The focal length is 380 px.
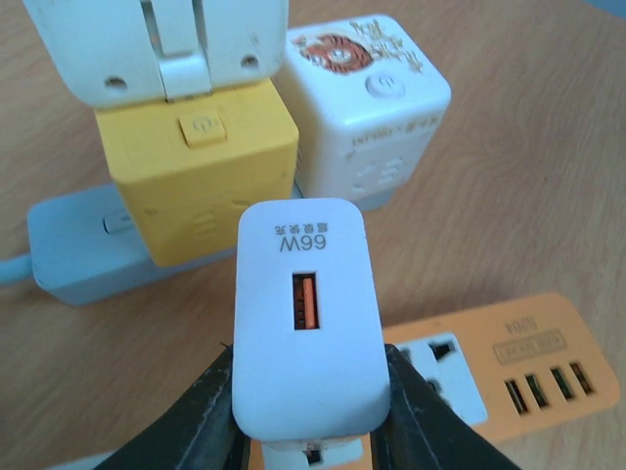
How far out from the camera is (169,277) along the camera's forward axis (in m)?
0.184

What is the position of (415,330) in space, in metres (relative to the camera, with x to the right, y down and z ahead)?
(0.043, 0.040, 0.155)

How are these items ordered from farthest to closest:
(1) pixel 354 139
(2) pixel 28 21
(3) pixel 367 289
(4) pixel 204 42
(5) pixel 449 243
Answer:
(2) pixel 28 21 > (5) pixel 449 243 > (1) pixel 354 139 > (4) pixel 204 42 > (3) pixel 367 289

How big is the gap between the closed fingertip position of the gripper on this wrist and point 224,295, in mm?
97

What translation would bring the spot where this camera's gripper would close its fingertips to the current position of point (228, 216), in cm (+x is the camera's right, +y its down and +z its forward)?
(-3.1, -4.0, 4.9)

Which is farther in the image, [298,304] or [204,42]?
[204,42]

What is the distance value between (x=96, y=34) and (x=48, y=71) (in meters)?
0.191

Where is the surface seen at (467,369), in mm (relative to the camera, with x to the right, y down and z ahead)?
(61, 54, 149)

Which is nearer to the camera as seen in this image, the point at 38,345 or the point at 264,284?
the point at 264,284

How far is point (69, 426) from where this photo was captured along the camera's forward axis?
0.149 m

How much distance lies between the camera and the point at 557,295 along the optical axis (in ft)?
0.558

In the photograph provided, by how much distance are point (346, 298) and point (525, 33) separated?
369 millimetres

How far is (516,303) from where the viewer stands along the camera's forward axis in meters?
0.166

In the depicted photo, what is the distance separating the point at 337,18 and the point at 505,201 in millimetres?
199

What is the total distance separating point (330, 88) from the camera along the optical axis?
13.8 centimetres

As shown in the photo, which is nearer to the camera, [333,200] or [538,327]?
[333,200]

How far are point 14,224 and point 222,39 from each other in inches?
6.00

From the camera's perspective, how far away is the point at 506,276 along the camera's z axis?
20.8 centimetres

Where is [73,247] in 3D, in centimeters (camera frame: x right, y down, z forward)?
(-9.8, 0.6, 15.7)

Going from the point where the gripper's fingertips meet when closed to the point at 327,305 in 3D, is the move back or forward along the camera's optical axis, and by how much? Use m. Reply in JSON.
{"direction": "back", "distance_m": 0.019}

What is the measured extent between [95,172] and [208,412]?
18.9cm

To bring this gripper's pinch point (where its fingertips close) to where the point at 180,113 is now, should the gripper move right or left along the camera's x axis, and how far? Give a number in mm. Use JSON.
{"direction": "left", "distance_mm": 42}

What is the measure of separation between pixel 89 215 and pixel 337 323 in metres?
0.138

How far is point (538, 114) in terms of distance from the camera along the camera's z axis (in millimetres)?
282

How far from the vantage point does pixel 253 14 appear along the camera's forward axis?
0.357ft

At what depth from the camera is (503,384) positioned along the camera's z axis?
14.7cm

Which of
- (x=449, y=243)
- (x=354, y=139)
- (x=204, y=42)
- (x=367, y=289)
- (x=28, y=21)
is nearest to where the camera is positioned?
(x=367, y=289)
